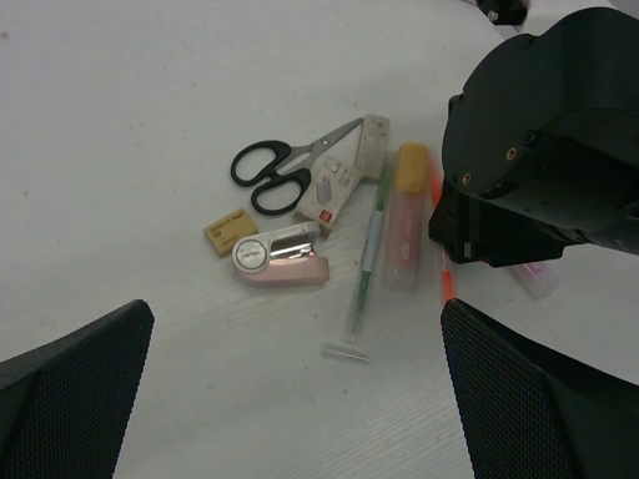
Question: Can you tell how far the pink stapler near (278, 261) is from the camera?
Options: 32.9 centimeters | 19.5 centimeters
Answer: 32.9 centimeters

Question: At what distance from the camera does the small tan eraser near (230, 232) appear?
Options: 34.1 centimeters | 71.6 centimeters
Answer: 34.1 centimeters

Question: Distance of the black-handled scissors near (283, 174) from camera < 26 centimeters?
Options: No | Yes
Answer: No

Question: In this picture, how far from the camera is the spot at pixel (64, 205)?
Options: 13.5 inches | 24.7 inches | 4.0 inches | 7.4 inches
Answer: 13.5 inches

